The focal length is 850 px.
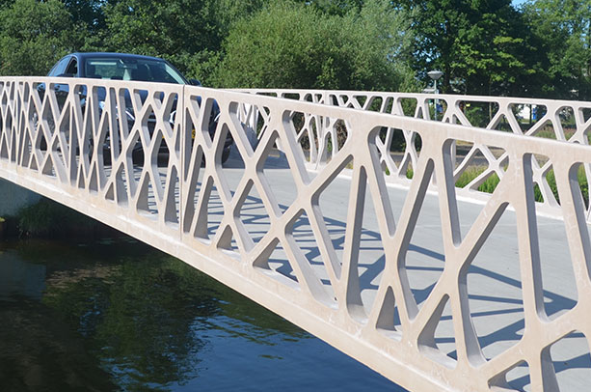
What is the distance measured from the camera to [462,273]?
4.27 m

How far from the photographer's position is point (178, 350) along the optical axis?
13021mm

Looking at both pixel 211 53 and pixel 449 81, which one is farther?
pixel 449 81

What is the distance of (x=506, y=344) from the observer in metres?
5.21

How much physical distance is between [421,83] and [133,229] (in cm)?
4193

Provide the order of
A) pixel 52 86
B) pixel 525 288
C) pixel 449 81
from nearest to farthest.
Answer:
pixel 525 288 → pixel 52 86 → pixel 449 81

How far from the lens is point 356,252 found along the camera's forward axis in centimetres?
514

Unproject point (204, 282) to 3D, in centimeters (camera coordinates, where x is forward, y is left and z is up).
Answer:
(1759, 185, -176)

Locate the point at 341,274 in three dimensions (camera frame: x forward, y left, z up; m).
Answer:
(5.29, -0.29, -0.48)

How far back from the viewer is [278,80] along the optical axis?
106 ft

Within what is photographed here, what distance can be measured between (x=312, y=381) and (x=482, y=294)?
546 centimetres

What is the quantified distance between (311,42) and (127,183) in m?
24.4

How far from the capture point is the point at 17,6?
42.7m

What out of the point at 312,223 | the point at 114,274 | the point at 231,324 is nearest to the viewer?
the point at 312,223

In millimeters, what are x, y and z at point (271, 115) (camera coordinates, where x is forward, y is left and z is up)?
(5823, 165, 554)

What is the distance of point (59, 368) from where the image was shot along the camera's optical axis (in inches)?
497

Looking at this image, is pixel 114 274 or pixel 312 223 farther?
pixel 114 274

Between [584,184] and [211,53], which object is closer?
[584,184]

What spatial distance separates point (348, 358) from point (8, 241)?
1198 centimetres

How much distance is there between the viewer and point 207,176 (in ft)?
23.4

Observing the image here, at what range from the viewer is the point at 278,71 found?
106 feet

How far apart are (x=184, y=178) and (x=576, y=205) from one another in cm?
450

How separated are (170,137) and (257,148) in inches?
71.3
